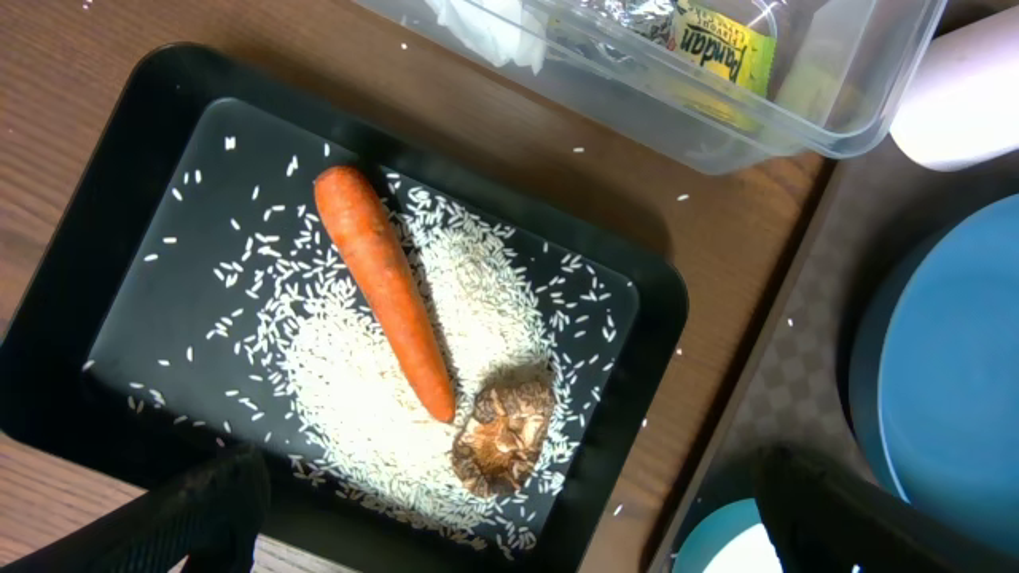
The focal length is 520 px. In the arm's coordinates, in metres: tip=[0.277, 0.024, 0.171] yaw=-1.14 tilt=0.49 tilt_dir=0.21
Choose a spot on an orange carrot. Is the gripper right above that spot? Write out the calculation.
Orange carrot: pixel (352, 209)
Spot straight below the gripper: (471, 358)
Error right in the image: about -0.057 m
Error up in the image: about 0.071 m
Image right, in the arm's axes = (cos(yaw), sin(yaw)) = (cos(-1.14), sin(-1.14)) = (0.418, -0.909)
Image up, in the arm's axes = (-sin(yaw), cos(yaw)) = (0.909, 0.418)
Move = error right * image right + error up * image up = -0.057 * (0.418, -0.909) + 0.071 * (0.909, 0.418) = (0.041, 0.081) m
Goal = tip + move = (0.277, 0.024) + (0.041, 0.081) = (0.318, 0.105) m
Distance to move = sqrt(0.041^2 + 0.081^2) = 0.091 m
Lined up (within 0.02 m)? 0.091 >= 0.02, so no
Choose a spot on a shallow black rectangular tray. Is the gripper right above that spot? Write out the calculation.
Shallow black rectangular tray: pixel (61, 416)
Spot straight below the gripper: (471, 358)
Error right in the image: about -0.197 m
Error up in the image: about -0.028 m
Image right, in the arm's axes = (cos(yaw), sin(yaw)) = (cos(-1.14), sin(-1.14)) = (0.418, -0.909)
Image up, in the arm's axes = (-sin(yaw), cos(yaw)) = (0.909, 0.418)
Move = error right * image right + error up * image up = -0.197 * (0.418, -0.909) + (-0.028) * (0.909, 0.418) = (-0.108, 0.167) m
Goal = tip + move = (0.277, 0.024) + (-0.108, 0.167) = (0.169, 0.191) m
Distance to move = sqrt((-0.108)^2 + 0.167^2) = 0.199 m
Lined up (within 0.02 m)? 0.199 >= 0.02, so no
